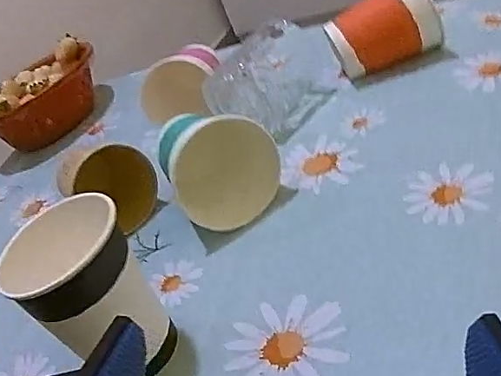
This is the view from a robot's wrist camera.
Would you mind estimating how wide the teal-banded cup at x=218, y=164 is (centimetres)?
Approximately 7.8 centimetres.
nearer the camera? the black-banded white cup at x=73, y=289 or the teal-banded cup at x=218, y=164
The nearer one is the black-banded white cup.
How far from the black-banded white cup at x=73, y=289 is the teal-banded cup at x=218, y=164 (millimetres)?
My estimate is 138 millimetres.
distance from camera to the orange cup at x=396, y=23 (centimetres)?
It's about 42.9 centimetres away.
